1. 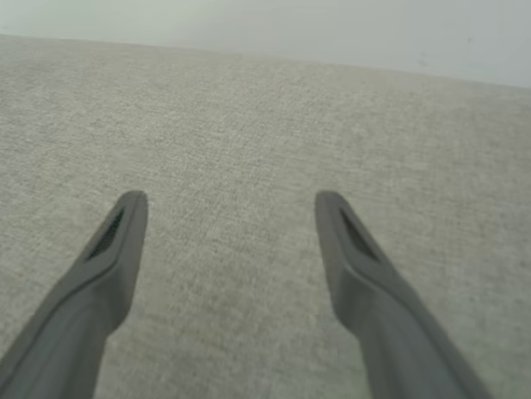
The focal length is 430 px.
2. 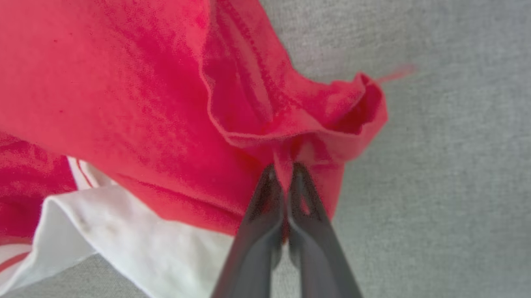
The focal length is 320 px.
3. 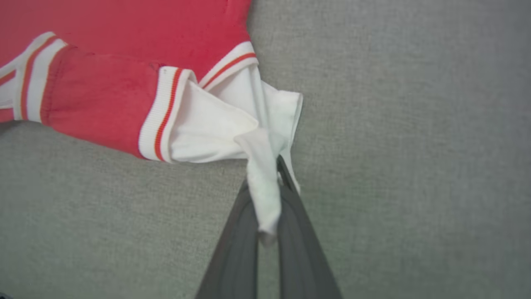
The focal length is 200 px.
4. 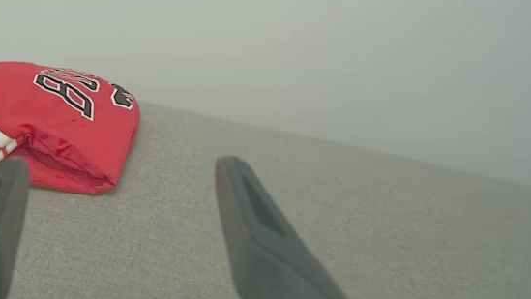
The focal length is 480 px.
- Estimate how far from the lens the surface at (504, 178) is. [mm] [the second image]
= 120
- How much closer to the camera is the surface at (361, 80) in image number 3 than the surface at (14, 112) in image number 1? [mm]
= 57
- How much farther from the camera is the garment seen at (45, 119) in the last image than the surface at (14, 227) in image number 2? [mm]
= 203
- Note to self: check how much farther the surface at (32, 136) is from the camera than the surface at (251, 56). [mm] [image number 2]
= 22
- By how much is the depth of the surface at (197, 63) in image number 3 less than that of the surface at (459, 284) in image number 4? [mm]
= 207
